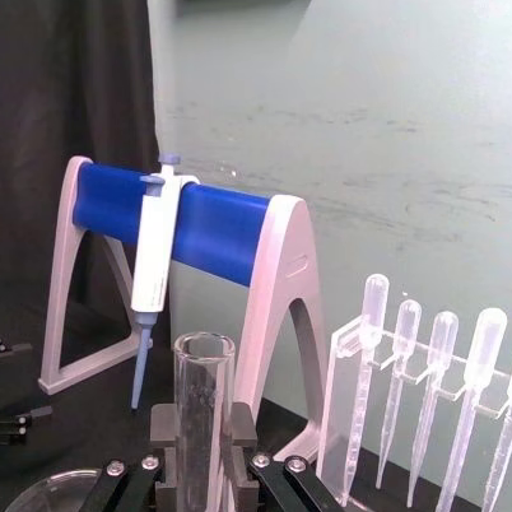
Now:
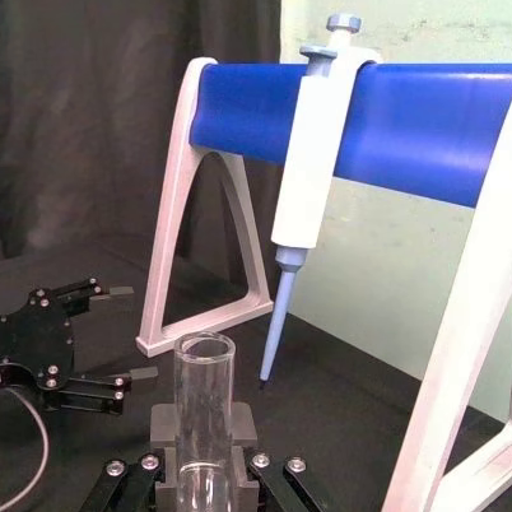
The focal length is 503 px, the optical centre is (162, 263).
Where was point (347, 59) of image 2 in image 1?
[172, 184]
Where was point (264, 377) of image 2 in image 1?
[134, 406]
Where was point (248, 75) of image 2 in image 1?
[113, 177]
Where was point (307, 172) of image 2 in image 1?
[151, 260]
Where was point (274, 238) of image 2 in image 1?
[132, 306]
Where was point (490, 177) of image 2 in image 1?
[255, 270]
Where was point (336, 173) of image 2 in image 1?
[173, 257]
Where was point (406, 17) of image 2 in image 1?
[249, 102]
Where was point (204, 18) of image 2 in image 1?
[88, 95]
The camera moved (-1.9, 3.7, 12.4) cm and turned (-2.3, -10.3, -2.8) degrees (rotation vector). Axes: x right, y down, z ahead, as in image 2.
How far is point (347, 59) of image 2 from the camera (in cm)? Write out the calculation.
In image 1: (172, 184)
Lens distortion: small
Corrected for the turn = (172, 184) rotated by (2.3, 10.3, 2.8) degrees = (269, 164)
Parallax in y = 164 - 59 = 105 px
Pixels from centre = 164 - 263 = -99 px
Depth = (focal length · move down - pixels from centre · move ahead) / parallax = (503 · 3.7 - (-99) · 12.4) / 105 = (1861.1 - (-1227.6)) / 105 = 3088.7 / 105 = 29.4 cm
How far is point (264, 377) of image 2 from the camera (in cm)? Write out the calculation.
In image 1: (134, 406)
Lens distortion: small
Corrected for the turn = (134, 406) rotated by (2.3, 10.3, 2.8) degrees = (218, 386)
Parallax in x = 218 - 264 = -46 px
Pixels from centre = 218 - 162 = 56 px
Depth = (focal length · move right - pixels from centre · move ahead) / parallax = (503 · (-1.9) - 56 · 12.4) / (-46) = (-955.7 - 694.4) / (-46) = -1650.1 / (-46) = 35.9 cm
